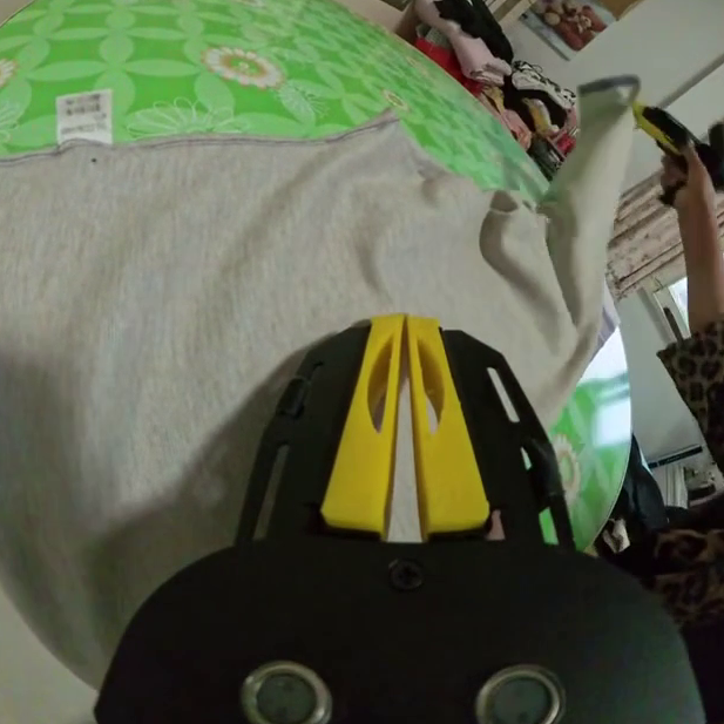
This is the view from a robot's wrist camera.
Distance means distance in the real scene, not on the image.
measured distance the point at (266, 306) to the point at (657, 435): 4164 mm
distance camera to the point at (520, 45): 1633 mm
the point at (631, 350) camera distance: 2486 mm
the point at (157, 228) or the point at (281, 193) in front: the point at (157, 228)
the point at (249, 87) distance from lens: 260 mm
